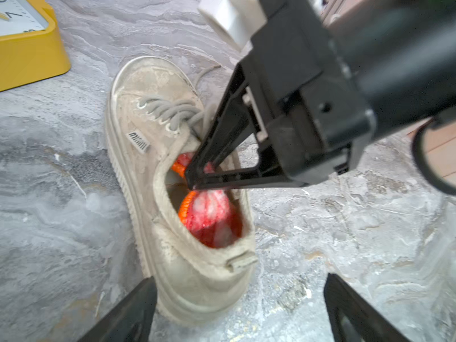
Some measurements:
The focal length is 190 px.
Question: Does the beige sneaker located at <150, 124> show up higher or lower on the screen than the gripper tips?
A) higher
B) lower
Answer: A)

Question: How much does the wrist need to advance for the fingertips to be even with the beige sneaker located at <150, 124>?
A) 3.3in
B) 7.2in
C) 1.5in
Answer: A)

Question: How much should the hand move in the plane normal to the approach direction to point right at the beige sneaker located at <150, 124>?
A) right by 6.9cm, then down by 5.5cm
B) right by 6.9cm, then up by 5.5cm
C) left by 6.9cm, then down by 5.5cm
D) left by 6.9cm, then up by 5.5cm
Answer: D)

